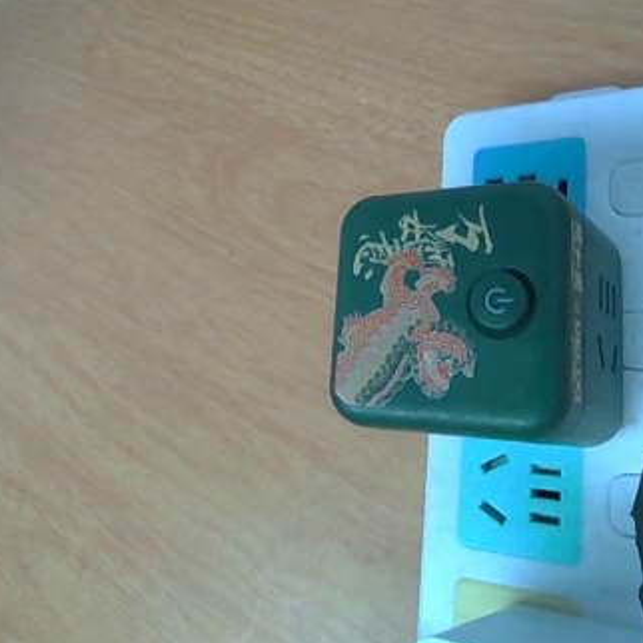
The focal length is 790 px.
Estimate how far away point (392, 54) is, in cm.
31.1
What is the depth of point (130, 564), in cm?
32.4
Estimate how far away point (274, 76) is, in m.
0.344
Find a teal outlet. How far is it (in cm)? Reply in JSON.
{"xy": [520, 488], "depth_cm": 21.3}
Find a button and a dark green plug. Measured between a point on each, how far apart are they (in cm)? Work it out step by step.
Button: pixel (640, 184), depth: about 21.5 cm
Dark green plug: pixel (480, 328), depth: about 16.9 cm
Gap across the image: about 6.6 cm
Depth gap = 21.5 - 16.9 = 4.6 cm
Straight-line distance = sqrt(gap across the image^2 + depth gap^2) = sqrt(6.6^2 + 4.6^2) = 8.0 cm
